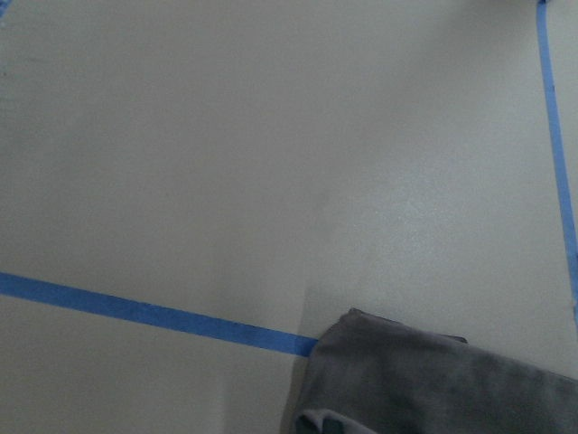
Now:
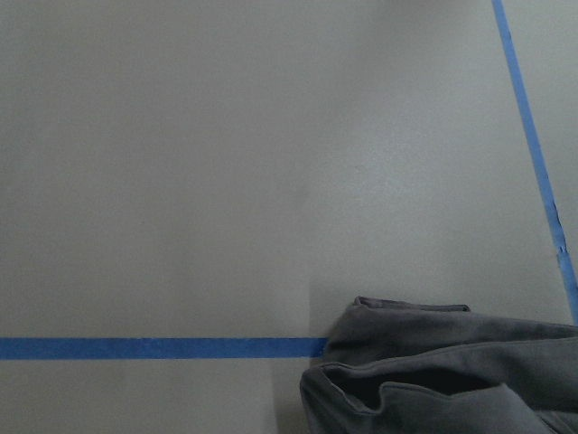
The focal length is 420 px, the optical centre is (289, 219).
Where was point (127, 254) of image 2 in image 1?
[145, 221]
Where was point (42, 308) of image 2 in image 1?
[54, 255]
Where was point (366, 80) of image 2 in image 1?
[404, 104]
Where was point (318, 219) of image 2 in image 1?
[334, 224]
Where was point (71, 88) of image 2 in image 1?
[126, 63]
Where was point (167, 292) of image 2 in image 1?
[175, 264]
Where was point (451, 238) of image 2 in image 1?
[465, 268]
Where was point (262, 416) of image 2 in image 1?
[243, 404]
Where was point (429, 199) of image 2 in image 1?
[449, 226]
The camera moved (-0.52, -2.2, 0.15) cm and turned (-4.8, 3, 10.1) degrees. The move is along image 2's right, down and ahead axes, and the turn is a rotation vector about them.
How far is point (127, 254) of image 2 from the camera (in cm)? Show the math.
Match in image 1: (145, 221)
Lens distortion: small
Without the rotation = (145, 221) rotated by (4.8, -3, -10.1) degrees = (119, 213)
Disparity in y = 213 − 254 = -41 px
Pixels from centre = 213 − 219 = -6 px
Depth = (focal length × move down − pixels from centre × move ahead) ÷ disparity = (420 × (-2.2) − (-6) × 0.15) ÷ (-41) = (-924 − (-0.9)) ÷ (-41) = -923.1 ÷ (-41) = 22.5 cm
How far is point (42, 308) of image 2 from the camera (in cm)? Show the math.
Match in image 1: (54, 255)
Lens distortion: small
Without the rotation = (54, 255) rotated by (4.8, -3, -10.1) degrees = (34, 264)
Disparity in y = 264 − 308 = -44 px
Pixels from centre = 264 − 219 = 45 px
Depth = (focal length × move down − pixels from centre × move ahead) ÷ disparity = (420 × (-2.2) − 45 × 0.15) ÷ (-44) = (-924 − 6.75) ÷ (-44) = -930.75 ÷ (-44) = 21.2 cm
